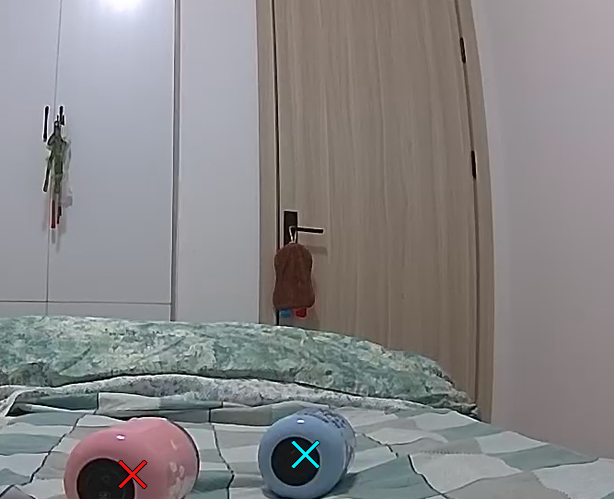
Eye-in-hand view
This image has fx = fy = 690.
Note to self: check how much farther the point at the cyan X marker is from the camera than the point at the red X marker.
0.15 m, approximately.

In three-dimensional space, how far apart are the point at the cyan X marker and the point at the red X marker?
I'd say 0.20 m.

